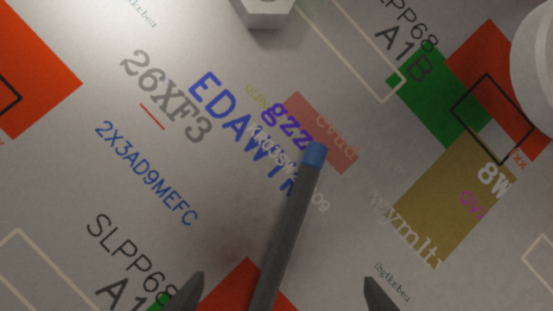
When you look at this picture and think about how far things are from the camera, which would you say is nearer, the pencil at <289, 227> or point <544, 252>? the pencil at <289, 227>
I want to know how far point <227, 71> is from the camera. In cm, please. roughly 18.1 cm
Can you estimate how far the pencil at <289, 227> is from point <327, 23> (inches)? roughly 4.3 in
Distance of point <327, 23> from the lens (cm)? roughly 19.1 cm
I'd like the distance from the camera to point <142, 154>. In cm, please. roughly 17.2 cm
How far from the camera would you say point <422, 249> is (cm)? roughly 18.9 cm
